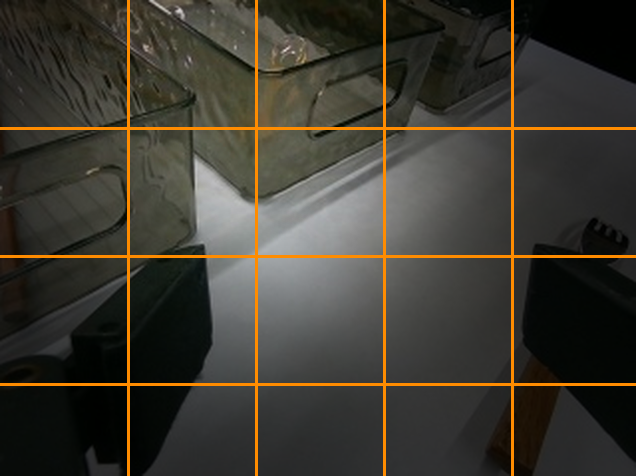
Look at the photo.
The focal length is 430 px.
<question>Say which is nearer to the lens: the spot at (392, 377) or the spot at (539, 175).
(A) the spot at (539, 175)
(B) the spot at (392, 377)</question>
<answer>B</answer>
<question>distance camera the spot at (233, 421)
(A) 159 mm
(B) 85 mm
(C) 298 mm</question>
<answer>A</answer>
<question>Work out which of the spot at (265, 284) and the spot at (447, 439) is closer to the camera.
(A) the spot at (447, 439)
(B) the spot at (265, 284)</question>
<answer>A</answer>
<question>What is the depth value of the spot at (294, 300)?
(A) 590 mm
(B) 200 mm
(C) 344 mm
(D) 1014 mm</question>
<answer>B</answer>
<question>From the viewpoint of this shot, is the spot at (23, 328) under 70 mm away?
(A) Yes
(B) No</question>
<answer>B</answer>
